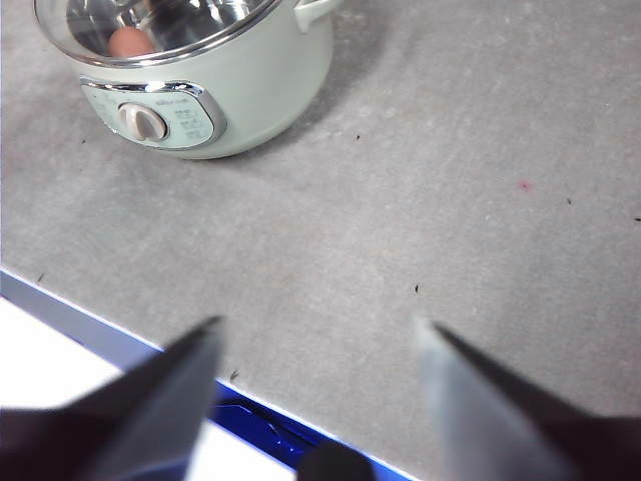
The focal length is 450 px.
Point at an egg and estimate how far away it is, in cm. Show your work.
Position in the image: (127, 42)
Edges: (108, 41), (150, 41)
Apparent size = 150 - 108 = 42 px
Actual size ~ 3.7 cm
Distance from the camera = focal length * actual size / apparent size = 450 * 3.7 / 42 = 39.6 cm
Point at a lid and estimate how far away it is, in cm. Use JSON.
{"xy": [98, 32], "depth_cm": 41.4}
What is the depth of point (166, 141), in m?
0.386
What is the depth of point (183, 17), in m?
0.454
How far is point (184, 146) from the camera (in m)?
0.392
